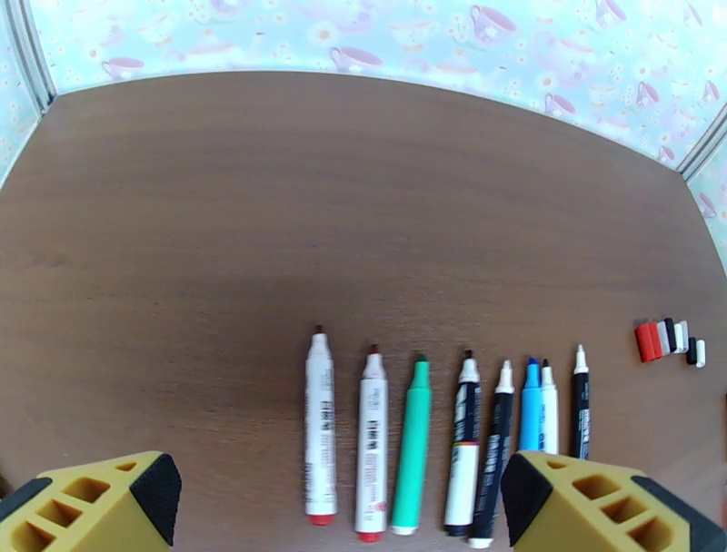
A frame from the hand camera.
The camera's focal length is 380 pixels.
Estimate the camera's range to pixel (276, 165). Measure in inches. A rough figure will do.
Looks like 13 inches.
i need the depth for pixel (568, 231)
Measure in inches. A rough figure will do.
Estimated at 14 inches.
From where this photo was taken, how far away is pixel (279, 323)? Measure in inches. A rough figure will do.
About 10 inches.
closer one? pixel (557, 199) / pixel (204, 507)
The nearer one is pixel (204, 507).
